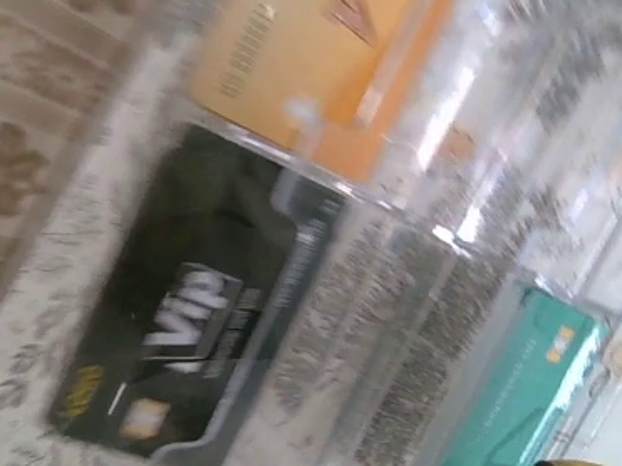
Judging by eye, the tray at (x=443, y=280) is 24.6 centimeters from the camera.
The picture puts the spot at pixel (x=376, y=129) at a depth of 18.7 centimeters.
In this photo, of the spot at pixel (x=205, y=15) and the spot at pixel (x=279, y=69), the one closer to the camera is the spot at pixel (x=279, y=69).
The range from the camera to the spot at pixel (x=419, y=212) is 25.6 centimeters.
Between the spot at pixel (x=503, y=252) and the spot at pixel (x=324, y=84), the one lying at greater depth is the spot at pixel (x=503, y=252).
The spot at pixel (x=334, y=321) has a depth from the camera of 26.3 centimeters.
